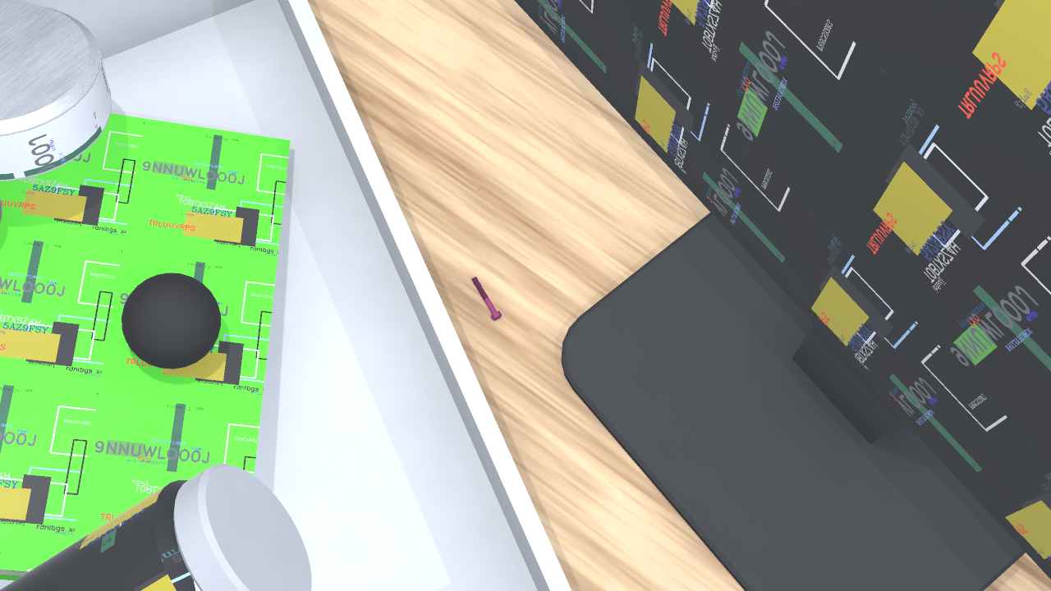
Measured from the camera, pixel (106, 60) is 73cm away.
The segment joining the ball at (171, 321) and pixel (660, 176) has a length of 26cm.
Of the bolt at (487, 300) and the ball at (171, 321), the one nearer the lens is the ball.
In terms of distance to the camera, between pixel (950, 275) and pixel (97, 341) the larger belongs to pixel (97, 341).
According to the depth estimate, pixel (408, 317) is 68cm from the camera.
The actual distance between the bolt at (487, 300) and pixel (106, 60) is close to 24cm.
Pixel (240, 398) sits 62cm from the camera.
